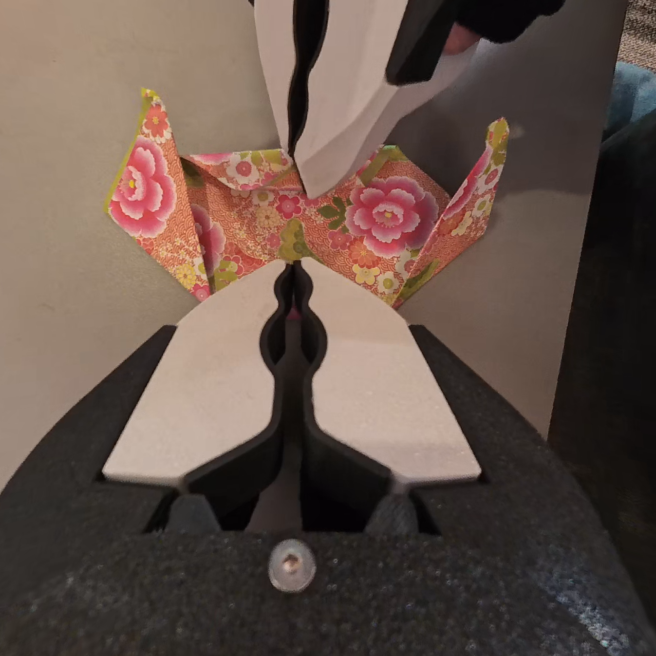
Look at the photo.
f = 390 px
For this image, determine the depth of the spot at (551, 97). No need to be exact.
16 centimeters
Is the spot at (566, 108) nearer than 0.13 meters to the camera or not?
no
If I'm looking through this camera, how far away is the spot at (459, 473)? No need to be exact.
7 centimeters
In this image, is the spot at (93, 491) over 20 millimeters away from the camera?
yes
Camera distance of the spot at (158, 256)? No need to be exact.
14 centimeters
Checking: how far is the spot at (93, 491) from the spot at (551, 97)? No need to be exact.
21 centimeters
